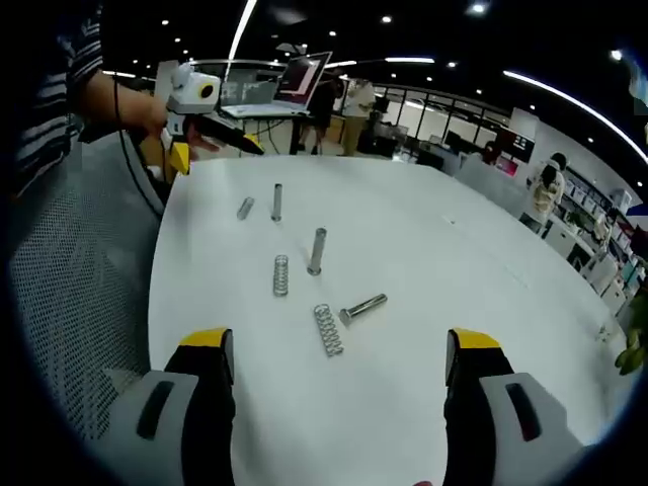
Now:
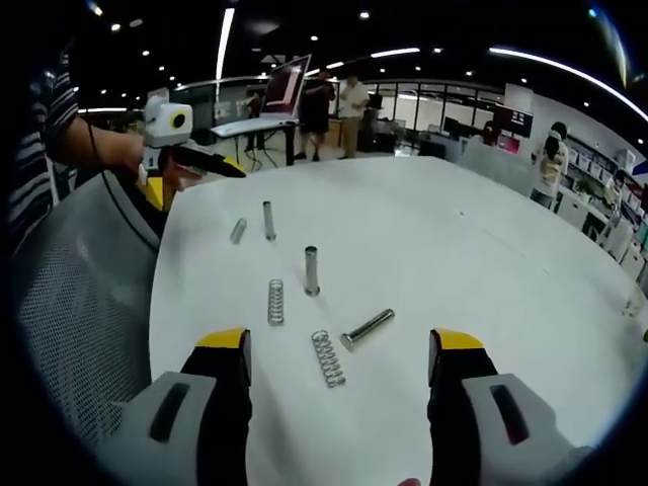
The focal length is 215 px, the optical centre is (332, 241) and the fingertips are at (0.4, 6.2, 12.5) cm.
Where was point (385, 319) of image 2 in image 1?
[379, 302]
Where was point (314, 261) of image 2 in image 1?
[322, 242]
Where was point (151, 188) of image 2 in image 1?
[176, 153]
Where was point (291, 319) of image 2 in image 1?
[293, 293]
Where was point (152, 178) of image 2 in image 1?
[178, 143]
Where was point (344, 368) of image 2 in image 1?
[342, 339]
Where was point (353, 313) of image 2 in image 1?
[351, 293]
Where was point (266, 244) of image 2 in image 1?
[271, 224]
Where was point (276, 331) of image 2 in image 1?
[280, 302]
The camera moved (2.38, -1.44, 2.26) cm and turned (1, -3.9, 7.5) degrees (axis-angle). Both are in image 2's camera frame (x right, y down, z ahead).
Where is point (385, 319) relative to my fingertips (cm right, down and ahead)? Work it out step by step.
Match in image 1: (379, 302)
Lens distortion: too large to triangulate
Depth by eye ≈ 19.6 cm
Right of the camera ≈ 5.2 cm
Down from the camera ≈ 7.6 cm
From the fingertips = (right, down, depth) - fingertips = (5.2, 7.6, 19.6) - (0.4, 6.2, 12.5) = (4.8, 1.4, 7.1) cm
Would the fingertips close on that exact spot? no
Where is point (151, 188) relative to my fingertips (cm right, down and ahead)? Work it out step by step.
Match in image 1: (176, 153)
Lens distortion: too large to triangulate
Depth by eye ≈ 17.3 cm
Right of the camera ≈ -20.4 cm
Down from the camera ≈ -5.9 cm
From the fingertips = (right, down, depth) - fingertips = (-20.4, -5.9, 17.3) - (0.4, 6.2, 12.5) = (-20.8, -12.1, 4.8) cm
Would the fingertips close on that exact spot? no
